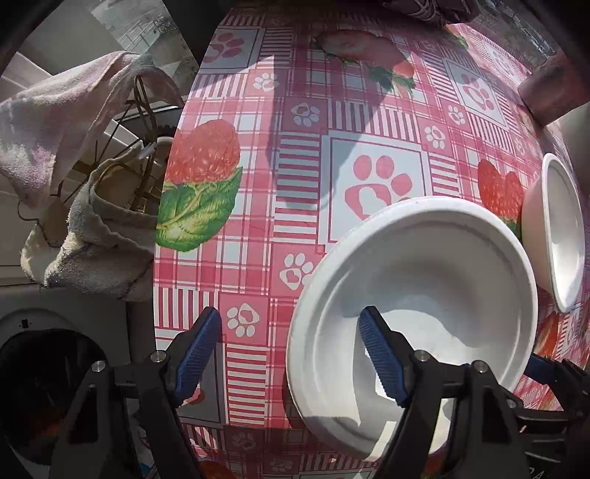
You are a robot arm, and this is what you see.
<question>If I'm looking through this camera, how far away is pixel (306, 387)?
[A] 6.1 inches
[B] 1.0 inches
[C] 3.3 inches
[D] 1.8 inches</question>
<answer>[C] 3.3 inches</answer>
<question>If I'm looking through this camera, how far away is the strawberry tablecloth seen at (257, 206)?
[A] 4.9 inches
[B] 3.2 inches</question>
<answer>[A] 4.9 inches</answer>
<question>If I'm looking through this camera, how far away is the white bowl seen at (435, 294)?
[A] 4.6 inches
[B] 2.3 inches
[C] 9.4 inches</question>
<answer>[A] 4.6 inches</answer>
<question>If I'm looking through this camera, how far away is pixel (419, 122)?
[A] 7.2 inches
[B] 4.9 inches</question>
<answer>[B] 4.9 inches</answer>
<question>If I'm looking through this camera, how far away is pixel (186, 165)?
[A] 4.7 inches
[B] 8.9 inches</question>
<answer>[A] 4.7 inches</answer>
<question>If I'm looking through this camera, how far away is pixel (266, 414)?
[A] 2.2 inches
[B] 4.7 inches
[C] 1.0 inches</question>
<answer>[B] 4.7 inches</answer>
